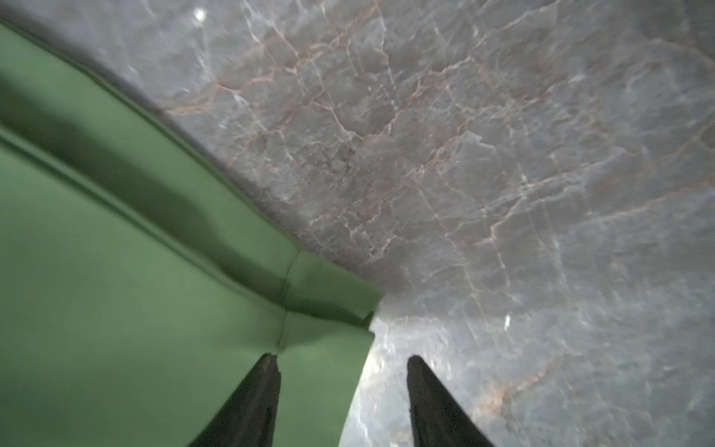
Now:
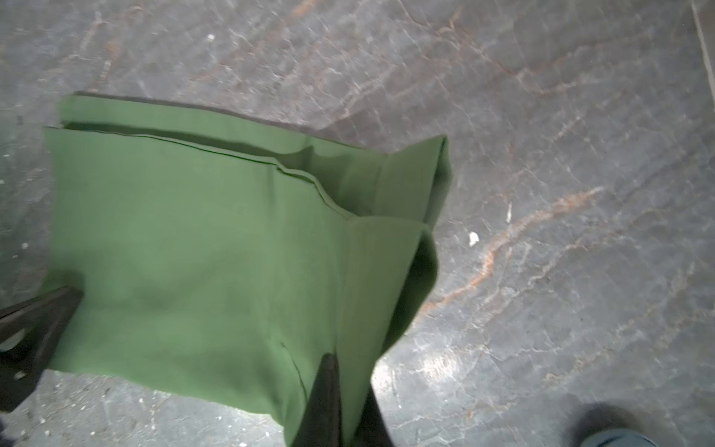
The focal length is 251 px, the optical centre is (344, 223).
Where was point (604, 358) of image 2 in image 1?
out of view
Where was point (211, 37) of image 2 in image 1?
[198, 14]
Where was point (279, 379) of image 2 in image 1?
out of view
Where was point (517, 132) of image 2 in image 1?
out of view
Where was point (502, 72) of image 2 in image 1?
out of view
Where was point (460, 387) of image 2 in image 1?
out of view
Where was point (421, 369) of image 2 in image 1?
out of view
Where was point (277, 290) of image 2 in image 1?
out of view
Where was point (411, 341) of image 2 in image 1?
out of view
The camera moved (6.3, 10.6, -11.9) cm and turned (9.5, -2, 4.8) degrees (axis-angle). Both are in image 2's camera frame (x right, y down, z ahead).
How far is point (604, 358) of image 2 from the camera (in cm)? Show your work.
Match in image 1: out of view, so can't triangulate
Estimated depth ~ 19.8 cm
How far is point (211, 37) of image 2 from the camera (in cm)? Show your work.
Match in image 1: (198, 14)
Lens distortion: small, but non-square pixels can throw off triangulation
Estimated depth ~ 23.1 cm
